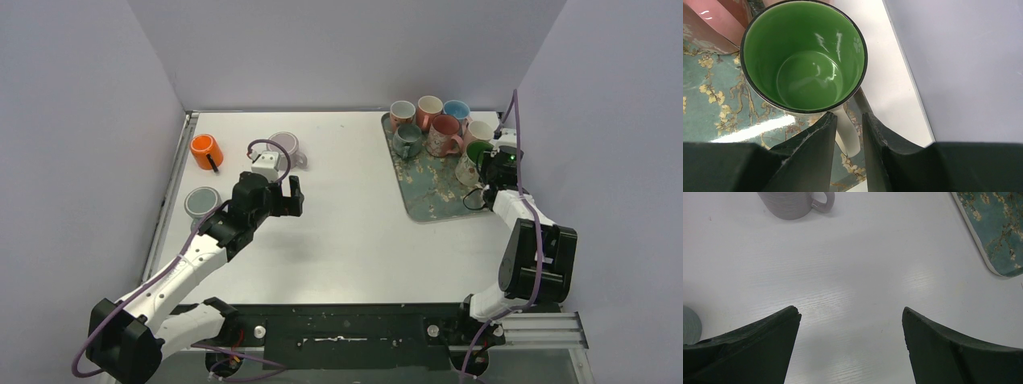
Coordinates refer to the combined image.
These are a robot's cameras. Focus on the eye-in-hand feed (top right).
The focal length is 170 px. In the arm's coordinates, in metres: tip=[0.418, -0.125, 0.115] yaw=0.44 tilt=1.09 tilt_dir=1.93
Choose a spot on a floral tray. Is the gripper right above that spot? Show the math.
Floral tray: pixel (707, 92)
Spot straight below the gripper: (848, 116)
Gap right in the image ≈ -0.172 m
Gap up in the image ≈ 0.034 m
Image right, in the arm's axes = (cos(yaw), sin(yaw)) = (cos(0.44), sin(0.44)) = (0.905, 0.426)
Image up, in the arm's axes = (-sin(yaw), cos(yaw)) = (-0.426, 0.905)
Move = gap right * image right + gap up * image up = -0.172 * (0.905, 0.426) + 0.034 * (-0.426, 0.905) = (-0.170, -0.043) m
Goal = tip + move = (0.418, -0.125) + (-0.170, -0.043) = (0.248, -0.168) m
Distance to move = sqrt((-0.170)^2 + (-0.043)^2) = 0.175 m
Lined up (within 0.02 m)? 0.175 >= 0.02, so no
